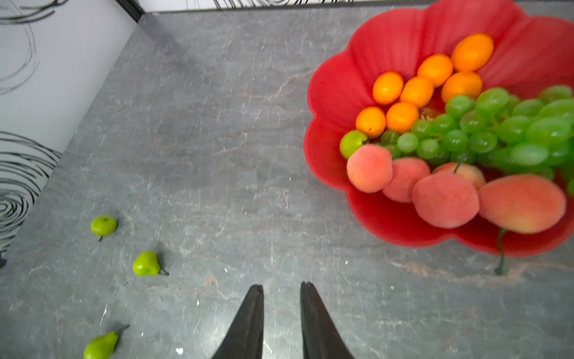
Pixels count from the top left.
If you listed the objects in the order a Hebrew reader scans a line, which comes first, the orange @ (387, 87) or the green pear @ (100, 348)?
Options: the green pear | the orange
the orange
If someone named the wrong side of the orange @ (387, 87) for the green pear from the camera's view, which side would the error say: right or left?
Options: right | left
right
Compared with the right side of the image, does the left side show less or more of the fruit bowl @ (493, 19)?
Options: less | more
less
